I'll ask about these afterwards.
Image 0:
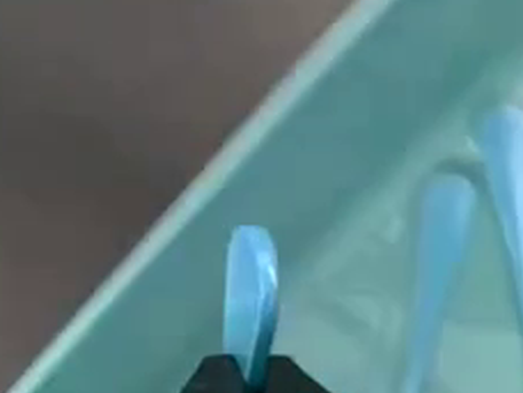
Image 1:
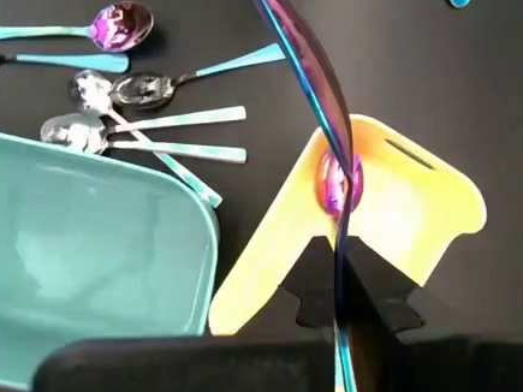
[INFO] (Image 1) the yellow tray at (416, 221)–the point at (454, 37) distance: 175 mm
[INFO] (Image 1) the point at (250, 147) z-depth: 360 mm
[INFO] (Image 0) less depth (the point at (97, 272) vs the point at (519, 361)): the point at (519, 361)
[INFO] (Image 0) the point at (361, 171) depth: 249 mm
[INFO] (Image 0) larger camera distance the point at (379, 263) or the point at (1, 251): the point at (1, 251)
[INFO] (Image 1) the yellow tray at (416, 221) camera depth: 347 mm
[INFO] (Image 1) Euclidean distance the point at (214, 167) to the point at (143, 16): 140 mm
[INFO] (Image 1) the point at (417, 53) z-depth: 351 mm
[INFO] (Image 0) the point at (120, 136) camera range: 300 mm
